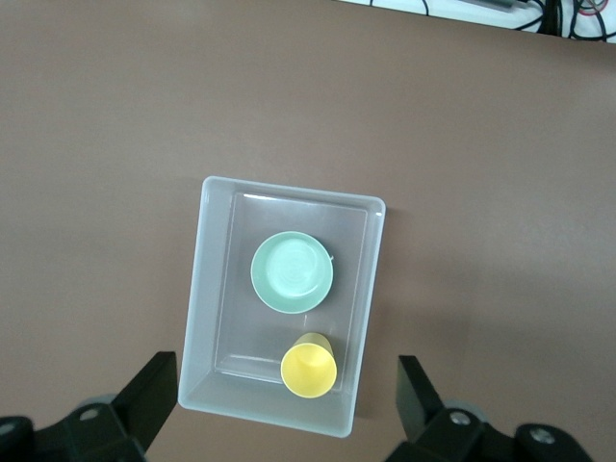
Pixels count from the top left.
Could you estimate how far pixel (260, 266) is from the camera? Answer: 0.58 meters
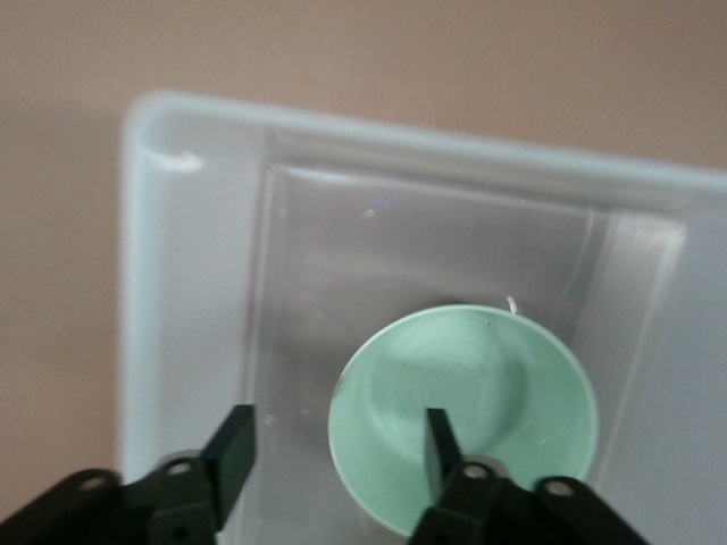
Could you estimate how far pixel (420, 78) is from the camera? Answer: 0.22 meters
